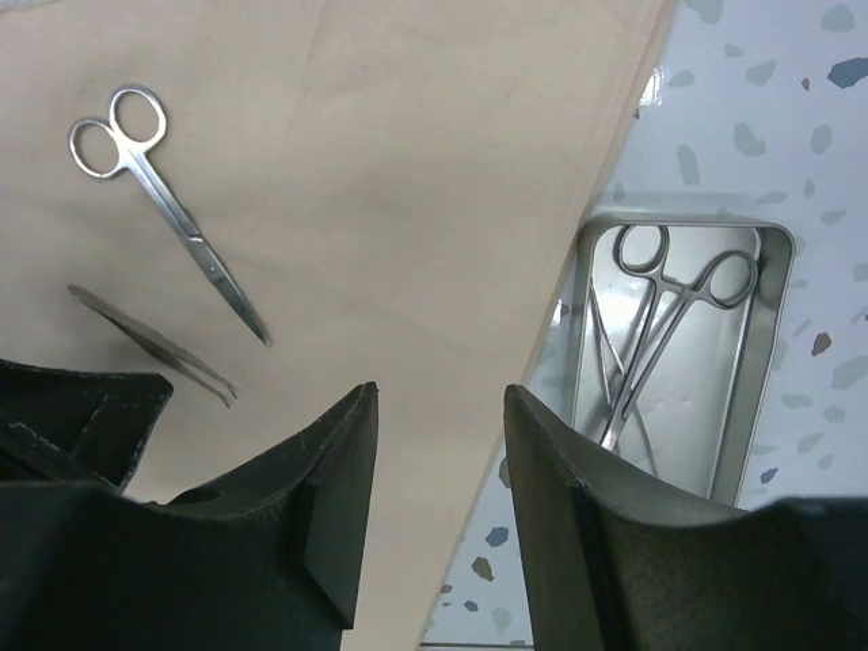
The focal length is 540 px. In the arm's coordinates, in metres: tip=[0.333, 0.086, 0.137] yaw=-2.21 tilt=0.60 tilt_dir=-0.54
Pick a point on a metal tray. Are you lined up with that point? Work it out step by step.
Metal tray: at (700, 400)
Where the gripper would land, going straight down: (459, 302)
Error right in the image: about 0.128 m
Error up in the image: about -0.053 m
Image right, in the arm's axes = (cos(yaw), sin(yaw)) = (cos(-2.21), sin(-2.21)) = (-0.597, -0.803)
Image up, in the arm's axes = (-sin(yaw), cos(yaw)) = (0.803, -0.597)
Move = error right * image right + error up * image up = 0.128 * (-0.597, -0.803) + (-0.053) * (0.803, -0.597) = (-0.119, -0.071) m
New position = tip + move = (0.333, 0.086) + (-0.119, -0.071) = (0.214, 0.015) m
Length of the move = sqrt((-0.119)^2 + (-0.071)^2) = 0.139 m
Lined up (within 0.02 m)? 0.139 >= 0.02, so no
